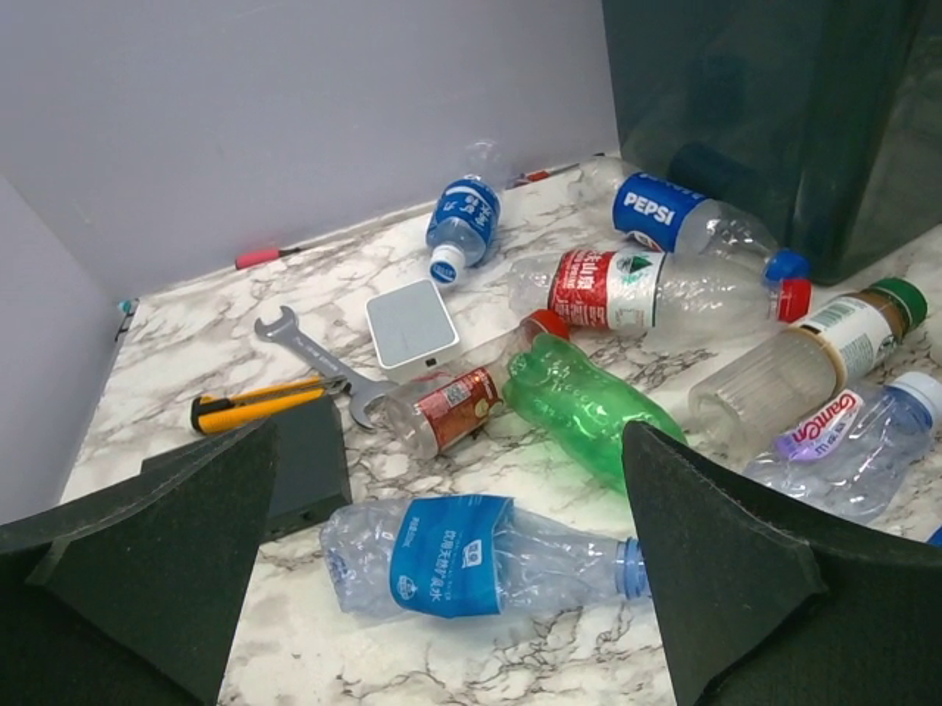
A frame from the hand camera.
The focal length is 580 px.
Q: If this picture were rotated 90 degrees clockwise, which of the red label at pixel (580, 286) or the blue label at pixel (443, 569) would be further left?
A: the blue label
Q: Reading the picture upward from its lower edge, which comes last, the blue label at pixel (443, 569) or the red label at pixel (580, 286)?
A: the red label
